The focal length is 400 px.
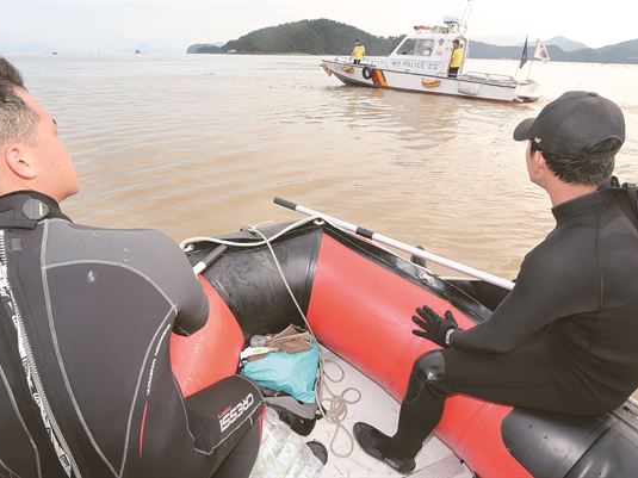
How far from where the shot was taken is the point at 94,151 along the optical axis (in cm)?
687

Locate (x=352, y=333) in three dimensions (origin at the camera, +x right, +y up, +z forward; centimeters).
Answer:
(19, -55, 236)

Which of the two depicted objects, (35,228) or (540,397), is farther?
(540,397)

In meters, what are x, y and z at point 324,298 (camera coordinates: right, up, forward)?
(0.03, -0.37, 2.46)

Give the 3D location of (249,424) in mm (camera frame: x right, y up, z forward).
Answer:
(-244, -652, 1394)

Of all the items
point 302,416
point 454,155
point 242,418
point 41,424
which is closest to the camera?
point 41,424

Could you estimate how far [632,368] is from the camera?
1412 millimetres

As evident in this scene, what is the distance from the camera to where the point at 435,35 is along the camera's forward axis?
594 inches

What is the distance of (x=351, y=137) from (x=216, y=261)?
6.84 metres

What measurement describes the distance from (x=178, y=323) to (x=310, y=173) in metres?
5.50

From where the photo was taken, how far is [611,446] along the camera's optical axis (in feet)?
4.98

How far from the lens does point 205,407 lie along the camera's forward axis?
131cm

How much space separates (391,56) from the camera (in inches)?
635

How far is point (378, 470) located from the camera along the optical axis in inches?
80.7

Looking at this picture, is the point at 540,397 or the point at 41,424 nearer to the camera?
the point at 41,424

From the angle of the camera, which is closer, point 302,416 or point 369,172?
point 302,416

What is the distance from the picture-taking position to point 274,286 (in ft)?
8.07

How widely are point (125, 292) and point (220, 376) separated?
4.03ft

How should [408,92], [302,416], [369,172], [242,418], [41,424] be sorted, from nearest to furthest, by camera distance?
[41,424], [242,418], [302,416], [369,172], [408,92]

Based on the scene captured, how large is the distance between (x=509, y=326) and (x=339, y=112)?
1090 cm

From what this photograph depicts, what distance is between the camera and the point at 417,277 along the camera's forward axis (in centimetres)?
241

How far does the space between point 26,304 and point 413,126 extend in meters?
10.2

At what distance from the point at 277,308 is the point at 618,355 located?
1.68m
